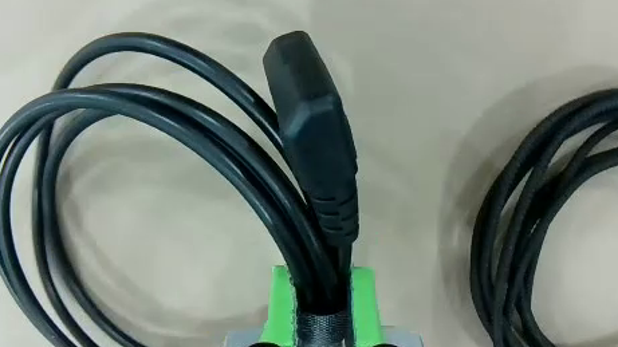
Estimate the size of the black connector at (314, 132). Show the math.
Physical size ≈ 6.5 cm
Opposite edges: (290, 34), (348, 264)
Size in the image = sqrt((348 - 290)^2 + (264 - 34)^2) = 237 px
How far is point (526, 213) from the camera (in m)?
0.162
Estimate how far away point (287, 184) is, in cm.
13.0
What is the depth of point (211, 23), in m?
0.182
